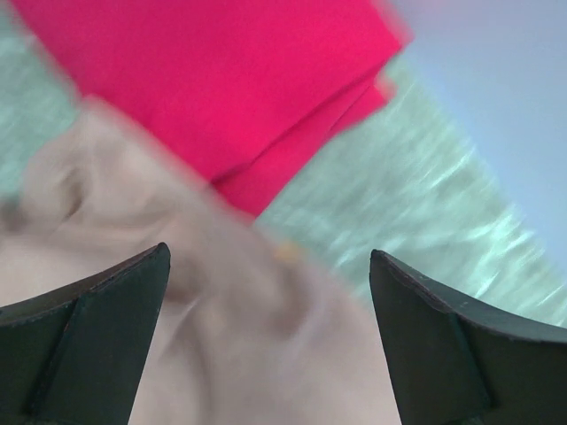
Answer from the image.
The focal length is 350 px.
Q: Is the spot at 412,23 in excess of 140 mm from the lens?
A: Yes
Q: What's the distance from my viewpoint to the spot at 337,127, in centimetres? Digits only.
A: 26.0
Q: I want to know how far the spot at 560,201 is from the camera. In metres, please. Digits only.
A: 0.293
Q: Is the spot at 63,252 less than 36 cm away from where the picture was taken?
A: Yes
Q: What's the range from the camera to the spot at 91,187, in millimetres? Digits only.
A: 197
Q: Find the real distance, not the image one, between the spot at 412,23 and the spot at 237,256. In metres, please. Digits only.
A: 0.231
